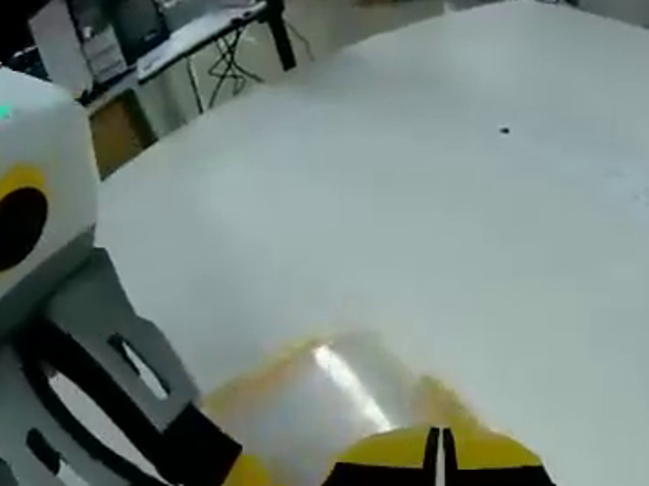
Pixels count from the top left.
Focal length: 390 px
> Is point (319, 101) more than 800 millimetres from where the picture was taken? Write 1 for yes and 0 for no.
0
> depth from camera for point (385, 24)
About 3583 millimetres.
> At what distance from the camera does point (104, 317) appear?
It's about 111 millimetres away.
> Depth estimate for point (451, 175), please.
341 millimetres, roughly.
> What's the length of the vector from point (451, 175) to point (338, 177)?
That's roughly 115 millimetres.
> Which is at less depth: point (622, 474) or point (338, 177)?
Point (622, 474), by the look of it.
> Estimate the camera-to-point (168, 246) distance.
It's 416 millimetres away.
